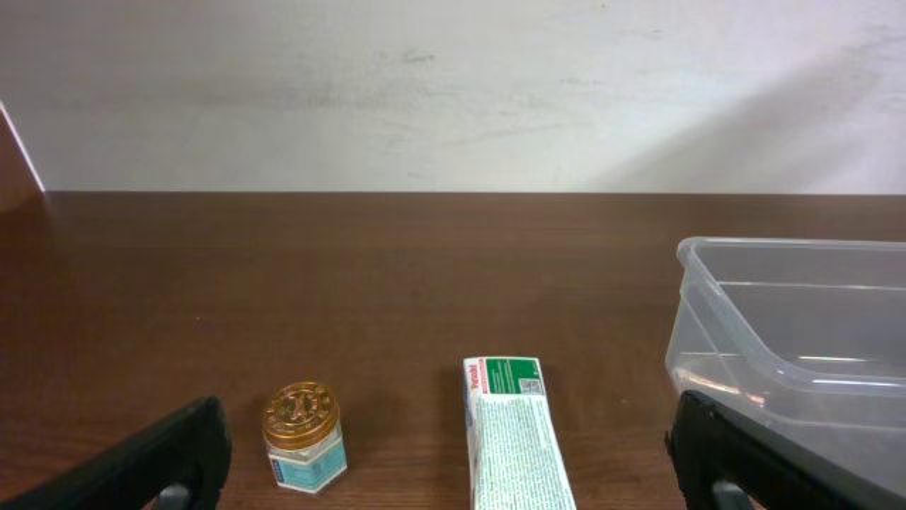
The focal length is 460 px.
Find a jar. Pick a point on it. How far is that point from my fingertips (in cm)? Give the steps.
Where the fingertips would meet: at (449, 419), depth ≈ 9.5 cm
Jar: at (303, 432), depth ≈ 23.8 cm
Forward = object depth - fingertip depth = 23.8 - 9.5 = 14.3 cm
Right of the fingertips ≈ -7.7 cm
Down from the fingertips ≈ 5.8 cm
Distance = √(forward² + right² + down²) = √(14.3² + (-7.7)² + 5.8²) = 17.2 cm
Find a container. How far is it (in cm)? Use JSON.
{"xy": [787, 342], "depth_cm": 34.5}
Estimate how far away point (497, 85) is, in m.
0.563
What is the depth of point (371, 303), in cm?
41.4
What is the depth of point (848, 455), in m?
0.235
